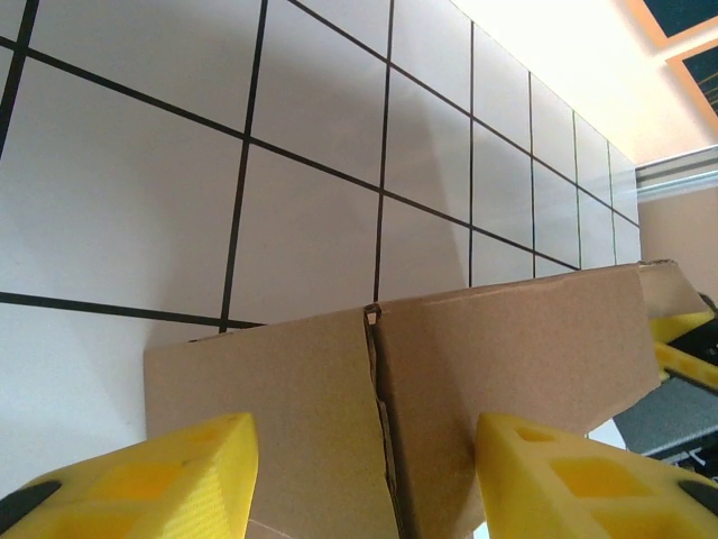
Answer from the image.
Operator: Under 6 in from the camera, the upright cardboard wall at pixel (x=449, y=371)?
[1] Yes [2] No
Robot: [1] Yes
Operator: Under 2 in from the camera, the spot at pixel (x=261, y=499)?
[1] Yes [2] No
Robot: [2] No
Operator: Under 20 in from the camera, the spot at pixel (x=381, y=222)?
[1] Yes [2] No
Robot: [1] Yes
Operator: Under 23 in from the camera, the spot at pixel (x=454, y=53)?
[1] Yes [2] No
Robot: [1] Yes
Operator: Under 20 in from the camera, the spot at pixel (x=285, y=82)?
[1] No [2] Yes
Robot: [2] Yes
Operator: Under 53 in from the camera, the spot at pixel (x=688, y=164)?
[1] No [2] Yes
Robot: [2] Yes
